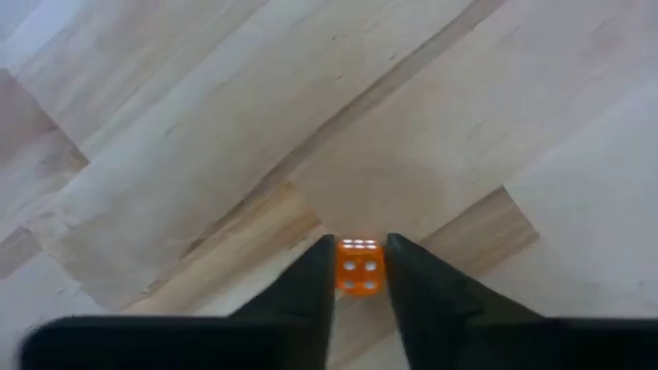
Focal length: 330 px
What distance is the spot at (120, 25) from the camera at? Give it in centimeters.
10.1 cm
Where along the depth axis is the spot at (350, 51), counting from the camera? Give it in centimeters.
9.9 cm
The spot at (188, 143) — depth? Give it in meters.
0.106 m
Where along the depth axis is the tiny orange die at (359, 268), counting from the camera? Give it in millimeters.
100 mm
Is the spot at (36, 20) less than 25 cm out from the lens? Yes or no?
yes
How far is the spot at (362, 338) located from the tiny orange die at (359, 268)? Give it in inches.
1.2 in
